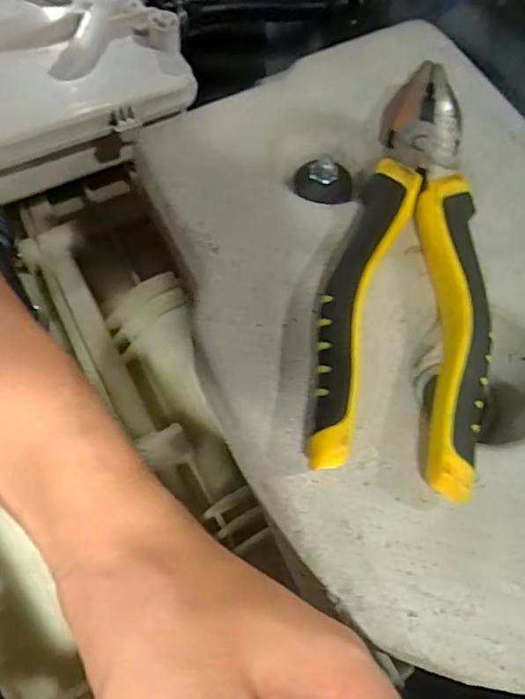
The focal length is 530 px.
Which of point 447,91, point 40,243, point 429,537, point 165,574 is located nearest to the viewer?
point 165,574

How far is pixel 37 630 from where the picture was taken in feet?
0.82

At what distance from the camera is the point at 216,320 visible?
20.9cm

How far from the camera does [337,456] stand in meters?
0.17

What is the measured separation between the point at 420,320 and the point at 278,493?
0.09m

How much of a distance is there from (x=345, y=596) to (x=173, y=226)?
0.524 feet

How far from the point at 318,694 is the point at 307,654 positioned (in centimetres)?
1.1

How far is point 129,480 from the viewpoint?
0.514 feet

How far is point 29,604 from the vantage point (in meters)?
0.25

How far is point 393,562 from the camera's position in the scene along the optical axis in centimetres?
17.7

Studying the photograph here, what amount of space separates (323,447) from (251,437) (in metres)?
0.03

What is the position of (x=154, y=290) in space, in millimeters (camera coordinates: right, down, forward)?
(-53, -29, 263)

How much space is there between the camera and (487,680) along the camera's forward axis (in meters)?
0.17

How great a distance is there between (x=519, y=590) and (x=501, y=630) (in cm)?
1.4

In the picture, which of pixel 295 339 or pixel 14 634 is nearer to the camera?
pixel 295 339

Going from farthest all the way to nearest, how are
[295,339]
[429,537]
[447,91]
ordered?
[447,91] → [295,339] → [429,537]

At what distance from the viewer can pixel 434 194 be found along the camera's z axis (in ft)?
0.70

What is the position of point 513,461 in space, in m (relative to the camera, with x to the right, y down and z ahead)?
(0.090, 0.040, 0.191)

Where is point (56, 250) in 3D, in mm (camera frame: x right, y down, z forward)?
(-113, -54, 293)

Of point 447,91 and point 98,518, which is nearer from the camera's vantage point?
point 98,518

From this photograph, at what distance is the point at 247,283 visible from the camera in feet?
0.71

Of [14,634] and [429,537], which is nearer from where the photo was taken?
[429,537]

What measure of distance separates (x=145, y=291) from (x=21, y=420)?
118 millimetres
